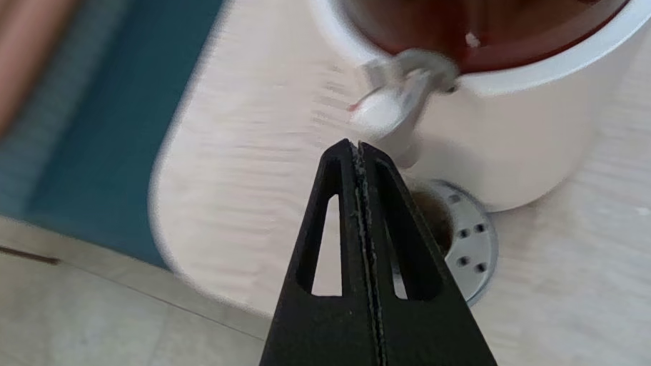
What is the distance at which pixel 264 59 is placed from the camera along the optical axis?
1.992 feet

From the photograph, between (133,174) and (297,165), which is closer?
(297,165)

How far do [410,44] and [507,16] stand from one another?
0.051 meters

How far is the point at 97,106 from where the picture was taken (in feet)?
3.651

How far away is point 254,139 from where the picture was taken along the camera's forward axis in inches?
22.27

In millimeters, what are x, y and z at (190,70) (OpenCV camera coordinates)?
(-319, -263, 1056)

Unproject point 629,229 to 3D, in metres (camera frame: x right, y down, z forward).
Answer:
(0.268, 0.041, 0.409)

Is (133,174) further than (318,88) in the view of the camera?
Yes

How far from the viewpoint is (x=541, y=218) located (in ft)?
1.421

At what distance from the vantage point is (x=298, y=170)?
53.2 centimetres

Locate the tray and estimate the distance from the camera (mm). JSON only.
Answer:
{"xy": [467, 232], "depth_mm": 401}

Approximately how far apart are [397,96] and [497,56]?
0.239 ft

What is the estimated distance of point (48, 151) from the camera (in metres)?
1.088

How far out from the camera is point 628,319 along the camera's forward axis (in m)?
0.385

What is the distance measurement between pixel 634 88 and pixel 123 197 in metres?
0.924

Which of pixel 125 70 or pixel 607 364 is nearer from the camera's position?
pixel 607 364

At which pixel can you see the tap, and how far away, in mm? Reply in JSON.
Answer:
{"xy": [398, 93], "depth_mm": 203}

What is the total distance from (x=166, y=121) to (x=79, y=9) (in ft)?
1.278

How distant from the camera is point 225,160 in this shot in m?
0.565
